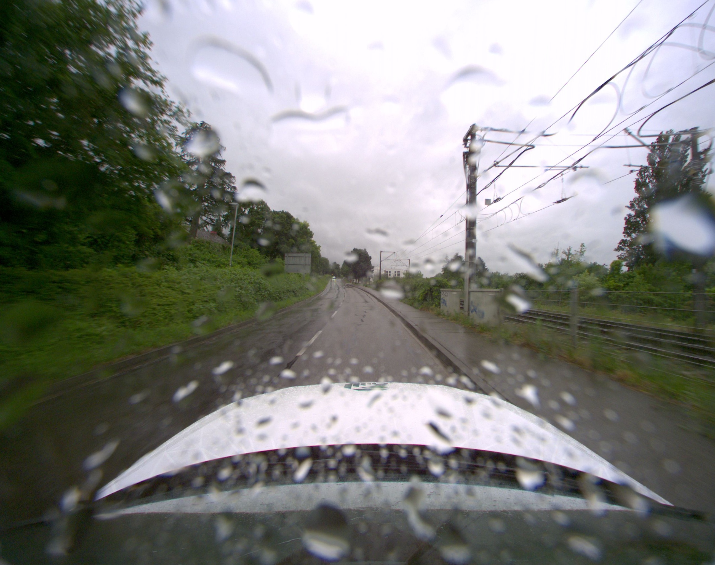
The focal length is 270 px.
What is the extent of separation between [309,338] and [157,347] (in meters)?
3.45

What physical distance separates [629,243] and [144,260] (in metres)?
78.5

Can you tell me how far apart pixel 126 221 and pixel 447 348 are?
7.96 metres

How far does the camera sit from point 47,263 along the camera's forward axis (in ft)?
32.1

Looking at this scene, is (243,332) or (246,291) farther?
(246,291)

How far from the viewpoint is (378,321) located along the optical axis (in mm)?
10496

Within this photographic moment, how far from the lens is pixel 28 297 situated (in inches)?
228

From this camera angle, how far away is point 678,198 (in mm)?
48092

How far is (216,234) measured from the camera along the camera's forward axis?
6120 centimetres

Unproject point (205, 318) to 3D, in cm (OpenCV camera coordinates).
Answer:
(-495, 116, 844)

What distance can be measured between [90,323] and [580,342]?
970cm

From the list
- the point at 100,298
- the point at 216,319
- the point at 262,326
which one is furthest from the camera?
the point at 262,326

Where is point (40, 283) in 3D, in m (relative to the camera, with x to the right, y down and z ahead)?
(-7.53, 0.05, 6.26)

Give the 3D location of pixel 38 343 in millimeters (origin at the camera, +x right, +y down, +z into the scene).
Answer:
(-5707, 1079, 4707)

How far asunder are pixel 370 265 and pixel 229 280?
207 ft

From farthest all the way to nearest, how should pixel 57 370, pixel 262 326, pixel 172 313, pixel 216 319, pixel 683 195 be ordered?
pixel 683 195
pixel 262 326
pixel 216 319
pixel 172 313
pixel 57 370

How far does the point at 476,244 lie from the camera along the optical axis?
952 cm

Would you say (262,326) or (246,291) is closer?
(262,326)

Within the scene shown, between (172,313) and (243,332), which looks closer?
(172,313)

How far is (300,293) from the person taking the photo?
24.3 metres

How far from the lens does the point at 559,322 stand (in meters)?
5.25

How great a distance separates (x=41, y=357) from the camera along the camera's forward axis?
172 inches

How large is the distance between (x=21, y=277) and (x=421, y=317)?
10939mm
